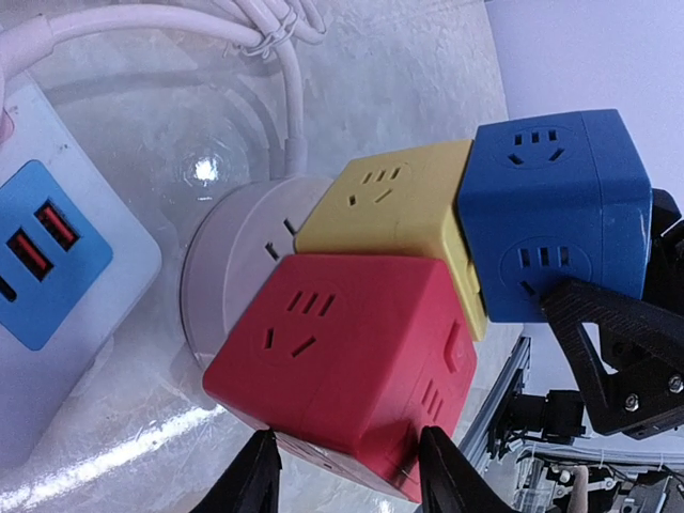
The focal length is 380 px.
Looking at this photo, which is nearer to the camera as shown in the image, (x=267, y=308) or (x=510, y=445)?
(x=267, y=308)

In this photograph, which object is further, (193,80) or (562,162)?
(193,80)

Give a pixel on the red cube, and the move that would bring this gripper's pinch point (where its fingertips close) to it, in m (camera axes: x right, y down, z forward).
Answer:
(342, 363), offset (-0.001, -0.025, -0.005)

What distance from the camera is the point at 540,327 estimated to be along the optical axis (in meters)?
0.718

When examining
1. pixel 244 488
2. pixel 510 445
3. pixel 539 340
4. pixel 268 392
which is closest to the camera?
pixel 244 488

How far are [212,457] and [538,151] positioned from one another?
0.173 meters

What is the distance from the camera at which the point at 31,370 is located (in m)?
0.066

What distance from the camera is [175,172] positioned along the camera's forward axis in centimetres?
13.0

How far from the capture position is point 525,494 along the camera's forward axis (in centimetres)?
99.6

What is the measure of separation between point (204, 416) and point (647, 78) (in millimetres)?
806

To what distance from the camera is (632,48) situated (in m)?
0.480

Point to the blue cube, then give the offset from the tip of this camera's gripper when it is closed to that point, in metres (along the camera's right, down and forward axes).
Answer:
(556, 214), offset (0.060, -0.063, 0.003)

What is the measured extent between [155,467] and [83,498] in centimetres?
3.3

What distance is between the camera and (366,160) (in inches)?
6.24

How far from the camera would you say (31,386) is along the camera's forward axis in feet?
0.215

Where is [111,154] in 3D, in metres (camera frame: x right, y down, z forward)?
(-0.079, -0.035, 0.110)

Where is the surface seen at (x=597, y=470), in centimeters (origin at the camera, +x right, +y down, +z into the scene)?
(59.1, 49.4, 63.7)

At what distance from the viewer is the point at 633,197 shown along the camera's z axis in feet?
0.272

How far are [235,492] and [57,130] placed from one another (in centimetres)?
9.2
